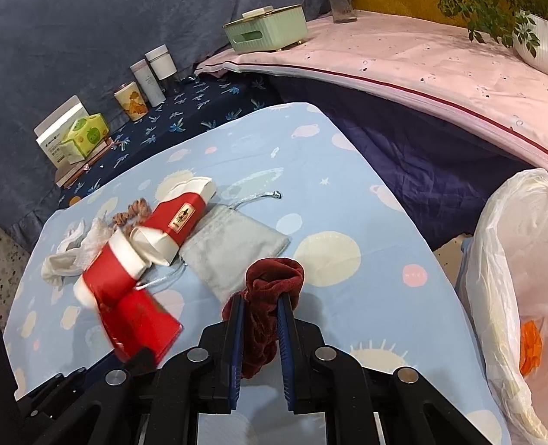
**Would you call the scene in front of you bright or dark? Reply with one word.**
Bright

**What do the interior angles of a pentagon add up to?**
540 degrees

**Tell me if the point at (376, 304) is farther away than the point at (155, 67).**
No.

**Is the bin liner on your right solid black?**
No, it's whitish and see-through.

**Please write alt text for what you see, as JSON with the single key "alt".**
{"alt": "A robot gripper above a table with a spotted light blue cloth, with a few red and white items and a grey cloth on it"}

**How far away does the scrunchie at (272, 279) sit from the point where this was shot?**
12.8 centimetres.

**Which one is closer up, the point at (341, 169) or the point at (278, 440)?**
The point at (278, 440).

